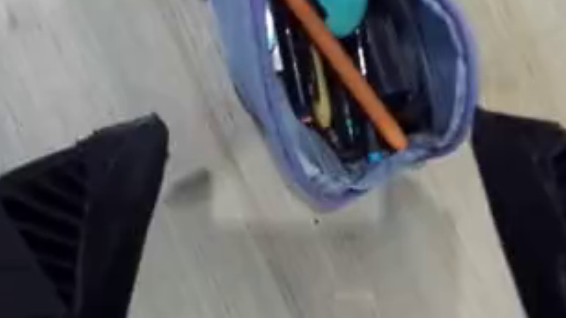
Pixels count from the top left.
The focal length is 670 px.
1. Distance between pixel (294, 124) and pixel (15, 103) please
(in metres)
about 0.161 m
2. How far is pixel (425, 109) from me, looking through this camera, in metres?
about 0.341 m
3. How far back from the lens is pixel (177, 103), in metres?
about 0.380 m
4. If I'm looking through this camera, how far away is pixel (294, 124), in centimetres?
about 31.4 cm
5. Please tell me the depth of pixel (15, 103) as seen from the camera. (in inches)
about 14.6 in
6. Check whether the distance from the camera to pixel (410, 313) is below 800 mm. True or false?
true
